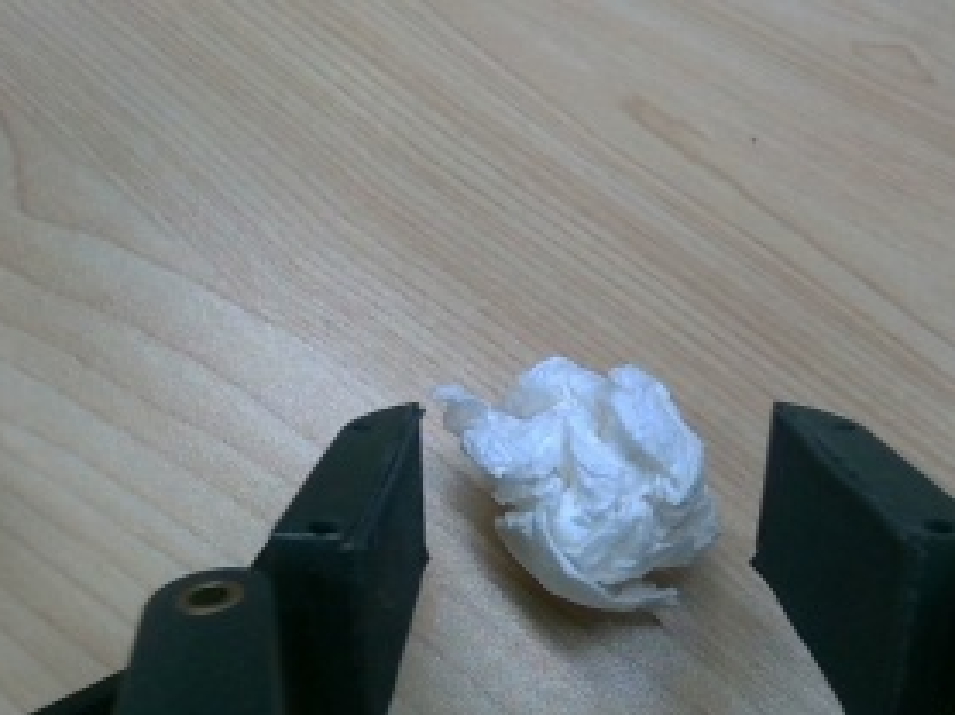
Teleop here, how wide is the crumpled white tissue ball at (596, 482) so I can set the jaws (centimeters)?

2.9cm

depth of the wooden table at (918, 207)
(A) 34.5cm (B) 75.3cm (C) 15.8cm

(C)

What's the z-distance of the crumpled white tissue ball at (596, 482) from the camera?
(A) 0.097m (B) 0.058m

(A)

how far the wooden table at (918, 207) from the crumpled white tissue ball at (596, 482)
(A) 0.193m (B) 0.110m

(B)

